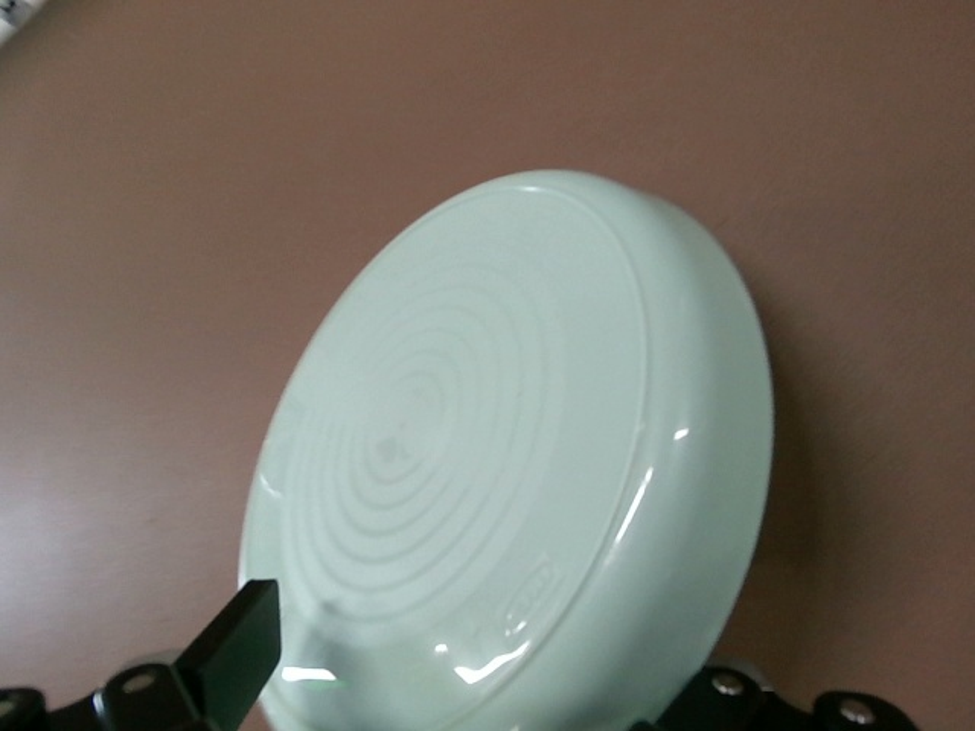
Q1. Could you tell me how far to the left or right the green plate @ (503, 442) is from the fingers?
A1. 0.5 in right

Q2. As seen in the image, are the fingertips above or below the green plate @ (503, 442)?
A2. below

